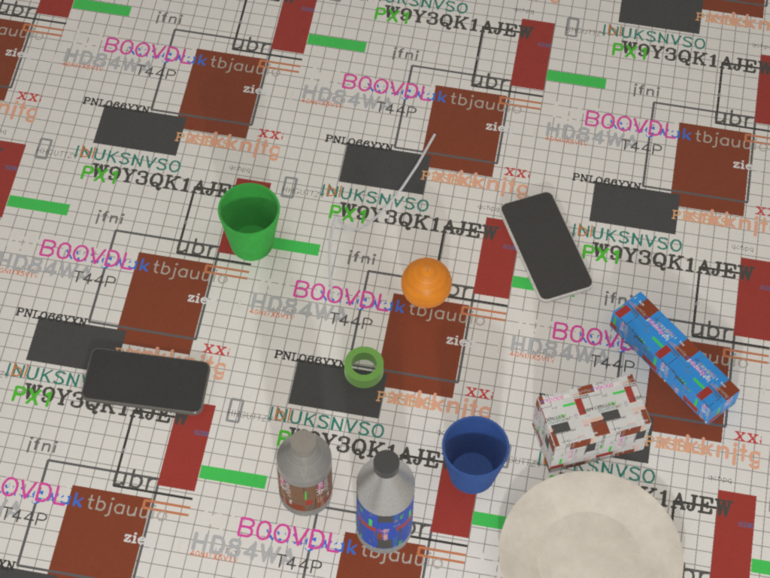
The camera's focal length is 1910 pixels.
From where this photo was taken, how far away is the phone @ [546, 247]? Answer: 2.5 meters
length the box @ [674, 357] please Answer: 0.2 meters
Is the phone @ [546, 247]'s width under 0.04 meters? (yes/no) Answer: no
